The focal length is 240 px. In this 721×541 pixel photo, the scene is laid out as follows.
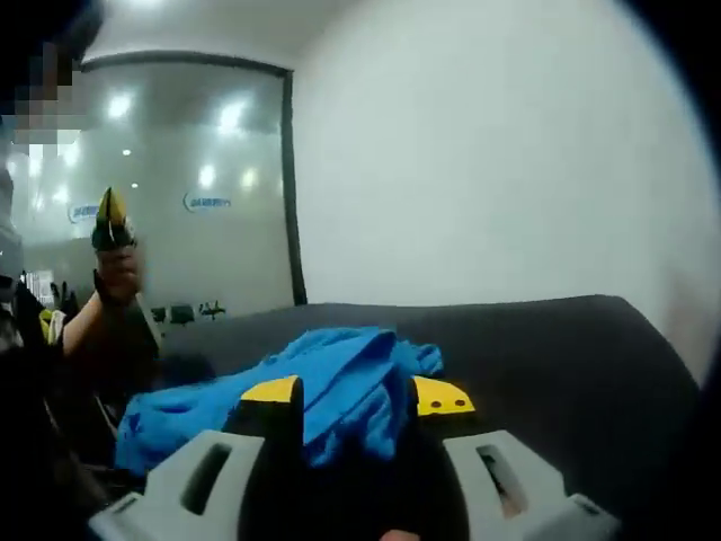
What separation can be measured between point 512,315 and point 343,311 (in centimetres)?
48.3

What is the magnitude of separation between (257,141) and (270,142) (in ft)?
0.271

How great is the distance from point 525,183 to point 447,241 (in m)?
0.270

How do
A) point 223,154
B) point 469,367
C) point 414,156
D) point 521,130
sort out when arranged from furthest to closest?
point 223,154, point 414,156, point 521,130, point 469,367

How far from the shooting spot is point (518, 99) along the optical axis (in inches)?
14.85

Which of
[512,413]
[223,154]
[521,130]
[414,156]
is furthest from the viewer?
[223,154]

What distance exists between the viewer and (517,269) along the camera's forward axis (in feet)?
1.568

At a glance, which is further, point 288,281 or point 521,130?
point 288,281

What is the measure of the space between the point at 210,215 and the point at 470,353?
1.087 metres

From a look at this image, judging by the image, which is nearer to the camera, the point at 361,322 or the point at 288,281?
the point at 361,322

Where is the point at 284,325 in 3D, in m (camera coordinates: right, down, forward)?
(-0.203, 0.148, 0.608)

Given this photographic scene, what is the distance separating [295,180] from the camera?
1162 mm

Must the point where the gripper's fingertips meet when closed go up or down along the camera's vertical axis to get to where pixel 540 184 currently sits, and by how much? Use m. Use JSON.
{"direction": "up", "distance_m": 0.252}

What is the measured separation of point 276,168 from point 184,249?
63.5cm

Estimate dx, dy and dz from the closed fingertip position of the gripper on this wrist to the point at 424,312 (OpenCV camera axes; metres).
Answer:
(0.137, 0.043, 0.403)

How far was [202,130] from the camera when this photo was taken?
832 mm

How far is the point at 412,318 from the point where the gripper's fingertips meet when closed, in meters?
0.393

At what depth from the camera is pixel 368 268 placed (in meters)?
0.855

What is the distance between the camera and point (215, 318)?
89.9 centimetres

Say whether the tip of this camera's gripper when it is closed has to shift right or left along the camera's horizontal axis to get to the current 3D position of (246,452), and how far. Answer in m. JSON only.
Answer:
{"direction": "left", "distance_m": 0.044}

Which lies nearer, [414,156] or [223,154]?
[414,156]

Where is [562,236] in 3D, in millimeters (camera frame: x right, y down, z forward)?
(447, -76, 378)

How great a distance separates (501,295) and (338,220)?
67.1cm

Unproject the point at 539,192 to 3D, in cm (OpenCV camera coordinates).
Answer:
(40.8, -17.8, 40.7)

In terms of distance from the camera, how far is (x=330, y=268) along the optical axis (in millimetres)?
1015

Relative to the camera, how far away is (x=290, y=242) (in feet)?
3.865

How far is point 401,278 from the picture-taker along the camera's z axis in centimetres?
75.4
